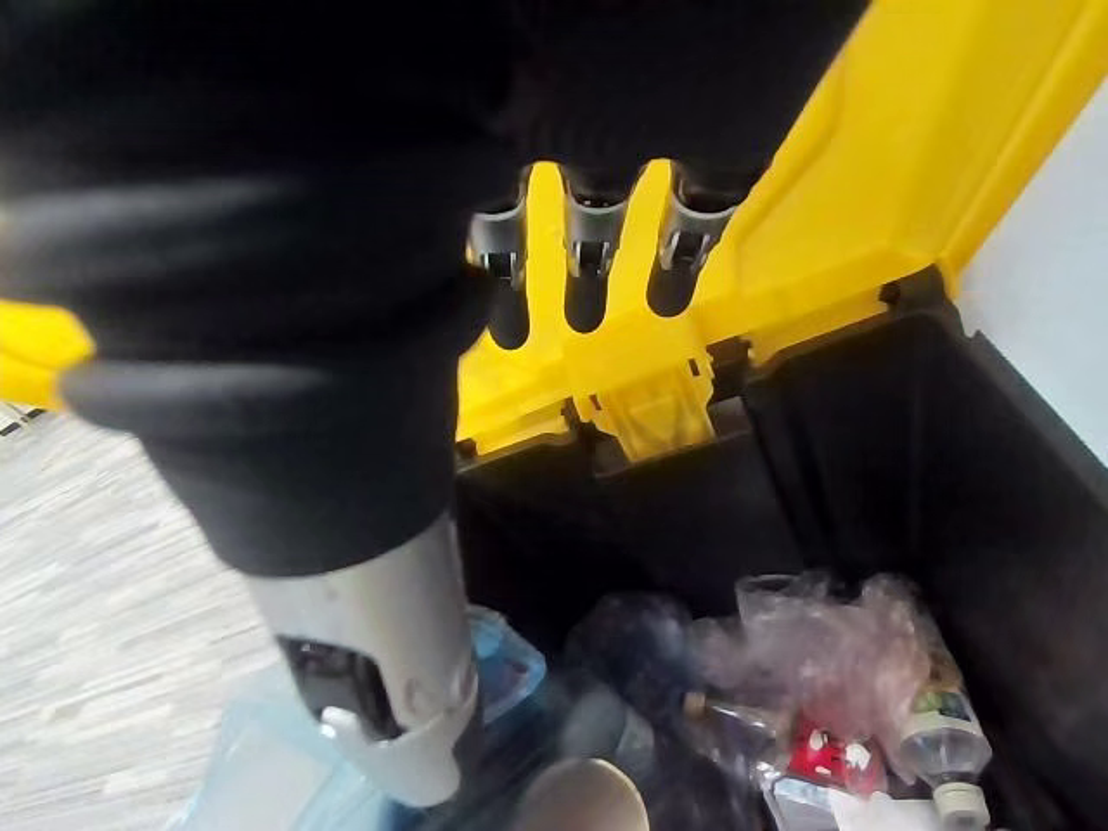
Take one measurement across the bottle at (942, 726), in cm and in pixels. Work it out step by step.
Physical size ≈ 4.9 cm
Endpoints: (901, 743), (973, 714)
Size in pixels = √((973 - 901)² + (743 - 714)²) = 78 px
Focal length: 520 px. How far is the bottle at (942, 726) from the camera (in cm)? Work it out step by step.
Distance = focal length × physical size / size in pixels = 520 × 4.9 / 78 = 32.7 cm
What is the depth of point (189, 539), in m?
1.488
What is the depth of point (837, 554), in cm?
42.1
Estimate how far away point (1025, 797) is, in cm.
33.0
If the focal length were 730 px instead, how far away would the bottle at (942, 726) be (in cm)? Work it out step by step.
Distance = focal length × physical size / size in pixels = 730 × 4.9 / 78 = 45.9 cm
